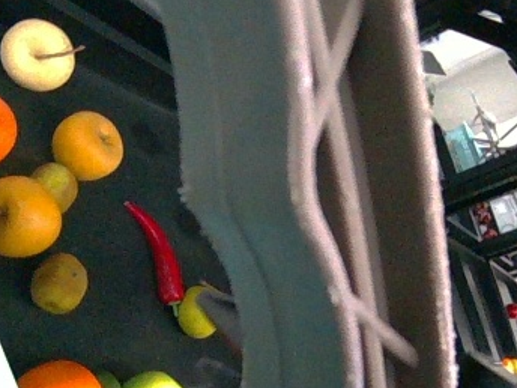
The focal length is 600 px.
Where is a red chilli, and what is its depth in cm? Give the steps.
Position in the image: (170, 292)
Opposite edges: (143, 210), (177, 304)
Apparent span = sqrt((177 - 143)^2 + (304 - 210)^2) = 100 px
Real span: about 13.8 cm
Depth = focal length * real span / apparent span = 600 * 13.8 / 100 = 82.8 cm
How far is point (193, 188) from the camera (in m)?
0.066
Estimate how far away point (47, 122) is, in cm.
72.1
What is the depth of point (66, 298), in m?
0.616
